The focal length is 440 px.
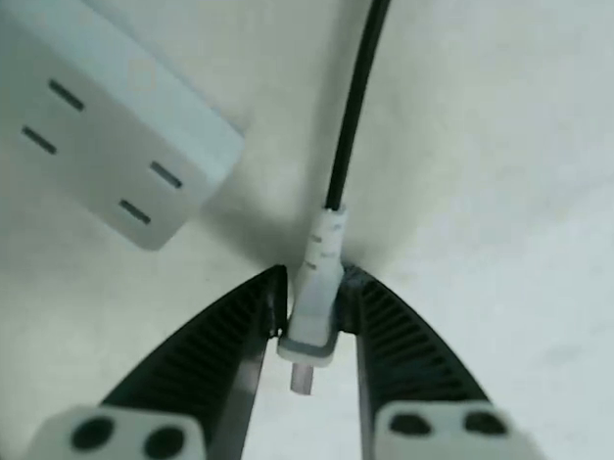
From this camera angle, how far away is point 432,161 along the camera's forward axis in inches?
3.94

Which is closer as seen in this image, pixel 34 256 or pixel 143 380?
pixel 143 380

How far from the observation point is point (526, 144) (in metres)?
0.095

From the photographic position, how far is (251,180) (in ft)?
0.358

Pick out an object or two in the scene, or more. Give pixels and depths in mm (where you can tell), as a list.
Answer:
- white two-prong plug [324, 239]: 109 mm
- white outlet block [113, 151]

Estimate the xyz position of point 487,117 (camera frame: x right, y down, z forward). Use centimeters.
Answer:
(3.8, -2.4, 9.3)

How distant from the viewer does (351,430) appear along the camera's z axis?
0.528ft

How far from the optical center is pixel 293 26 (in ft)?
0.290

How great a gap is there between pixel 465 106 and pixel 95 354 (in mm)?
141

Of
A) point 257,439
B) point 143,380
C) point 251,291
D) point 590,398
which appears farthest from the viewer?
point 257,439

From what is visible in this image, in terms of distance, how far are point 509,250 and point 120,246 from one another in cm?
10.4

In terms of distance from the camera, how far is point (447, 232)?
110 mm

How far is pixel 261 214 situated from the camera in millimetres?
114

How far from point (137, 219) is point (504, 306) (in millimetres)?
98

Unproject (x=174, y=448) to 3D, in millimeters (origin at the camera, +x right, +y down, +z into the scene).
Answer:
(-21, 34, 70)

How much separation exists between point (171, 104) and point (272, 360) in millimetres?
88

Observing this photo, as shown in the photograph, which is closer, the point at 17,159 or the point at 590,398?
the point at 17,159

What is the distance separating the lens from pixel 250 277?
0.417 feet
